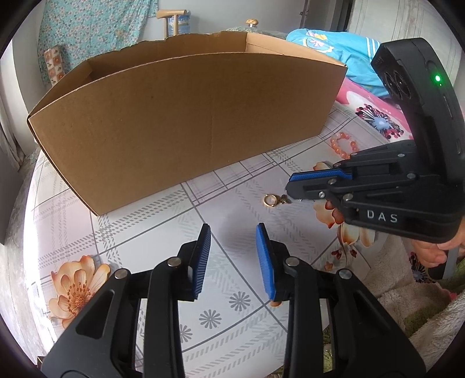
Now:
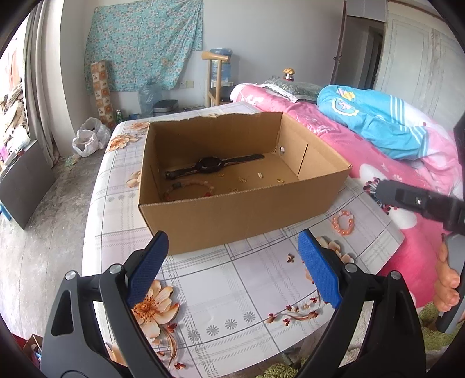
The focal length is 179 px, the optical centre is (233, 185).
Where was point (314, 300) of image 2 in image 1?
[337, 254]
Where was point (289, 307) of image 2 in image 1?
hidden
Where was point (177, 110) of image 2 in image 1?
hidden
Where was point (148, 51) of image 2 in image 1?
[102, 26]
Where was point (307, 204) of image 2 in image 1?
[298, 110]
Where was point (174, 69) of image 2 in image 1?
[130, 39]
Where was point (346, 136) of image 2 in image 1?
hidden
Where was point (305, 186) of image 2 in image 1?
[293, 70]
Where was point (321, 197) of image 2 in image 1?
[315, 104]
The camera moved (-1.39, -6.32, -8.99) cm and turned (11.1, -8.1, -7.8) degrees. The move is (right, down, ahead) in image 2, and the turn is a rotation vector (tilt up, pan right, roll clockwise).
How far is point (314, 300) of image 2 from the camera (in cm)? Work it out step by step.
Same point in image 1: (337, 254)
Lens distortion: too large to triangulate
Depth by eye ≈ 19.2 cm
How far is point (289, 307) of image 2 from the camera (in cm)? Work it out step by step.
Same point in image 1: hidden, so can't triangulate
Depth by eye ≈ 18.7 cm
